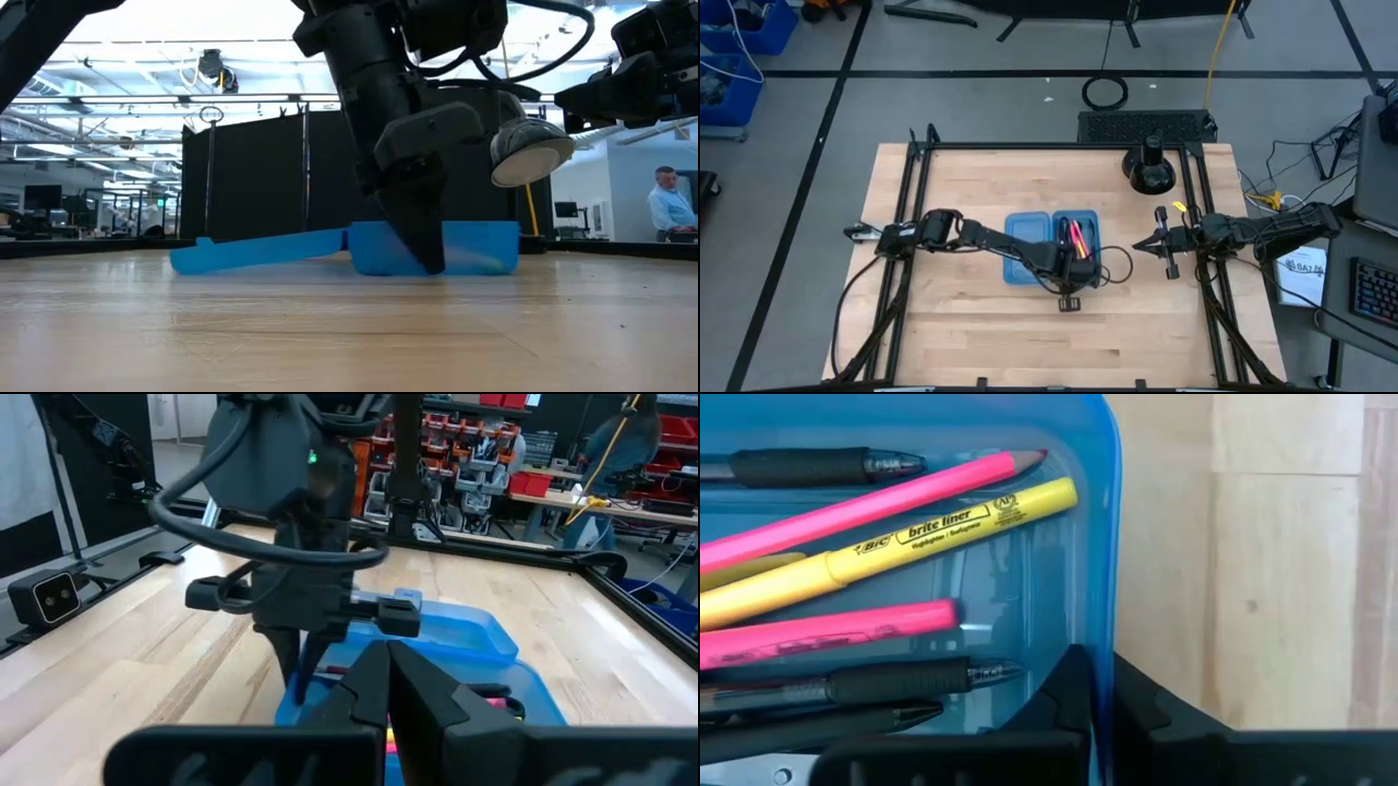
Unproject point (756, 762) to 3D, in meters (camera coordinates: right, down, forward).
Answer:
(-0.084, 0.048, 0.100)

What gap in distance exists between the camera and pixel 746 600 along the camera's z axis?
0.314 ft

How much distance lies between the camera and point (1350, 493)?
0.103m

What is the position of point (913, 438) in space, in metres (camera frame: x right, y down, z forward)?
(-0.042, -0.047, 0.106)

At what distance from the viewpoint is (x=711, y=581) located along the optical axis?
0.101 meters

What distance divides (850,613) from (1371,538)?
0.492ft

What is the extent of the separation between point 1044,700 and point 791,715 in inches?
3.17

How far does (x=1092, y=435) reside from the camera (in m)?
0.099

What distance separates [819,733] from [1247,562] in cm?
12.9

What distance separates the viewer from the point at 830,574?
97 millimetres

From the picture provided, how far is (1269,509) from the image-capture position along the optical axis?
9.7 centimetres

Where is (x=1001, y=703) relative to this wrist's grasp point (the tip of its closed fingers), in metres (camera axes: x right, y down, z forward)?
(-0.025, 0.014, -0.004)

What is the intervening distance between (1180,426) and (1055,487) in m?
0.042

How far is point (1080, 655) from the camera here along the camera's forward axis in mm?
95

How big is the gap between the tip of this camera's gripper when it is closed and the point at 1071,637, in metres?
0.011

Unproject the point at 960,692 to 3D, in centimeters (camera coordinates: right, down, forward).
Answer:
(-2.6, 2.9, 10.2)

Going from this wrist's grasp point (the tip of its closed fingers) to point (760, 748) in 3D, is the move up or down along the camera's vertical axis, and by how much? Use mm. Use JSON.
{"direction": "down", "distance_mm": 24}

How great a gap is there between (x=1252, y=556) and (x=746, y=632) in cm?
14.2

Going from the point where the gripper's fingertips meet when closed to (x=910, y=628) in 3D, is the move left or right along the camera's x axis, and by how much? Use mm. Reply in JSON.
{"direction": "left", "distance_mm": 50}

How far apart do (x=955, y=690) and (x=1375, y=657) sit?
0.121 meters

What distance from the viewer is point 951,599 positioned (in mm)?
105

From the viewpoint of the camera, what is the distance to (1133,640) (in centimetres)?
9.8
